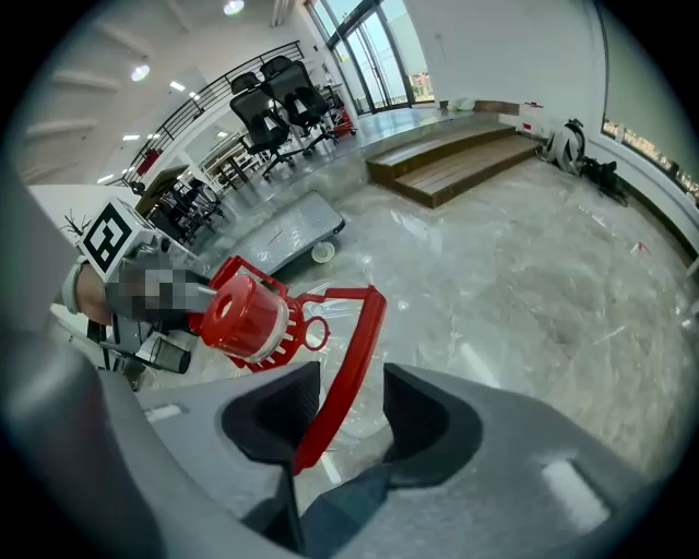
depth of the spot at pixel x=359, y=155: 1082 millimetres
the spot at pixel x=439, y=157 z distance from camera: 953 millimetres
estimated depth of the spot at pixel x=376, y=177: 1164 millimetres
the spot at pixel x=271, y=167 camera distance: 1686 millimetres
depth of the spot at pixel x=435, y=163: 948 millimetres
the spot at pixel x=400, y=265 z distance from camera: 706 millimetres
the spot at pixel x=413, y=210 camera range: 890 millimetres
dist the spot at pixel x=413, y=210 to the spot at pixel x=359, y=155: 650 millimetres
